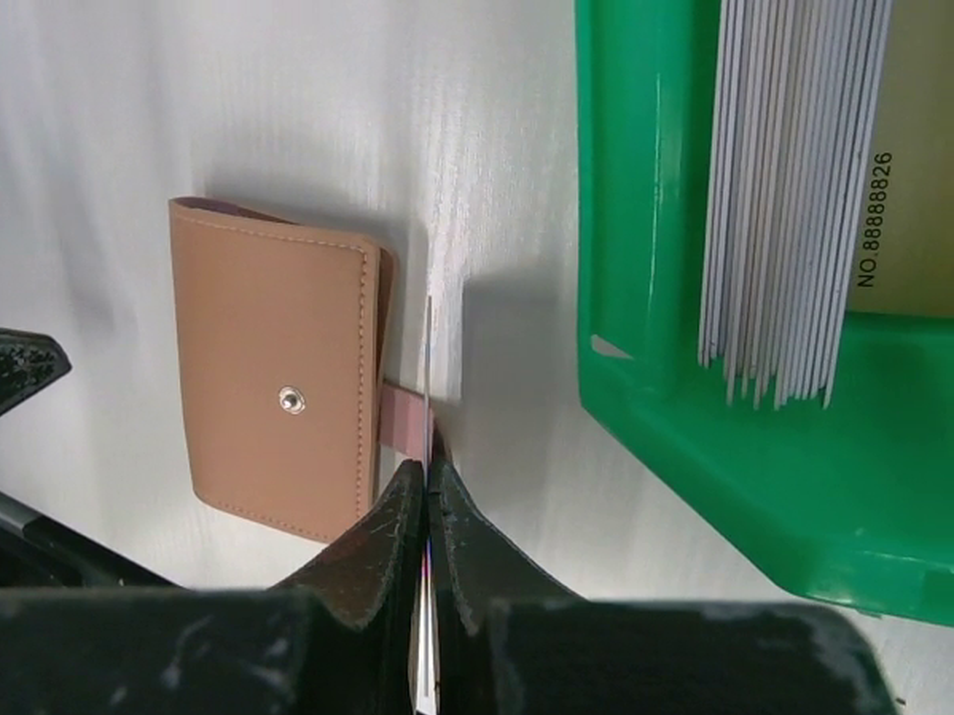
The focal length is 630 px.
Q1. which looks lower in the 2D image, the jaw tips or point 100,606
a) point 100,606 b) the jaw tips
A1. a) point 100,606

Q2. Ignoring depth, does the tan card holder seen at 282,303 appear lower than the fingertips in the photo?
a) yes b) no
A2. b) no

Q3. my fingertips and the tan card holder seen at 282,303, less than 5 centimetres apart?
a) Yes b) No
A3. b) No

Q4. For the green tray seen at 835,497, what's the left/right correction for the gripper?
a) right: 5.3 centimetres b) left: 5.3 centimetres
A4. a) right: 5.3 centimetres

